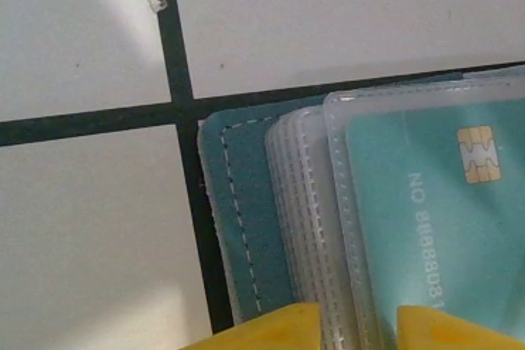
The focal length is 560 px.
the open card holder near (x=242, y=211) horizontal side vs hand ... left
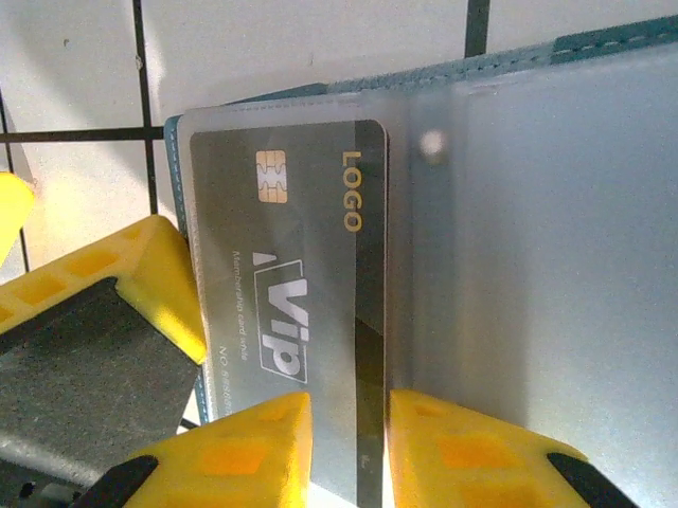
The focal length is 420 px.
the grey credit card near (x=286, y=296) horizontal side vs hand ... left
